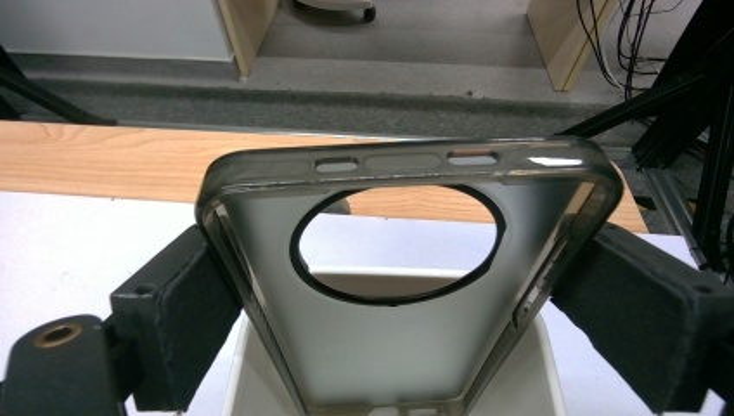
What distance separates the long white box seen at [546, 364] from the camera? Measure in inches. Reply in plain English. Answer: The z-distance from the camera to the long white box seen at [546, 364] is 4 inches.
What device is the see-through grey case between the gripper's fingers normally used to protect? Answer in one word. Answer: Phone
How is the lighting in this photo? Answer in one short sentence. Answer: The scene is lit well enough to see the objects clearly.
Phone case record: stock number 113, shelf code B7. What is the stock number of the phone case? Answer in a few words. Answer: Stock number 113
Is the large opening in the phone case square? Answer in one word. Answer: No
